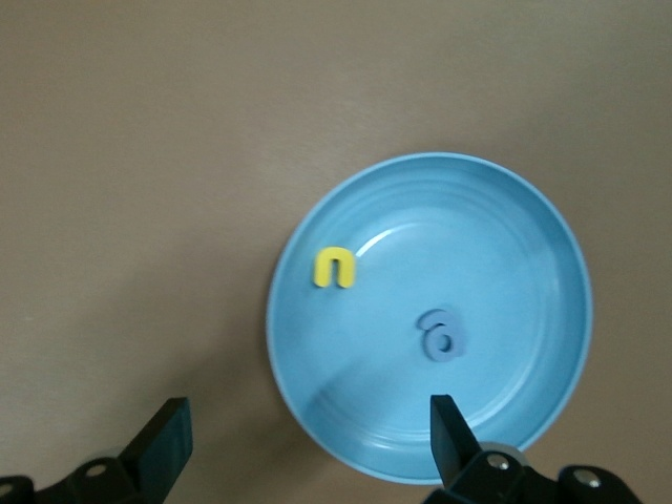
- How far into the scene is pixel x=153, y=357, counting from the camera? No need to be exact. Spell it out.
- two hundred forty-three millimetres
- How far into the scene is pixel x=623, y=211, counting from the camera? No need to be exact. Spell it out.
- two hundred seventy-eight millimetres
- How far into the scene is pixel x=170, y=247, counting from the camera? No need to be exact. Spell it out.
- two hundred forty-three millimetres
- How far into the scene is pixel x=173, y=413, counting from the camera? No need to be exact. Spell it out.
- one hundred thirty-four millimetres
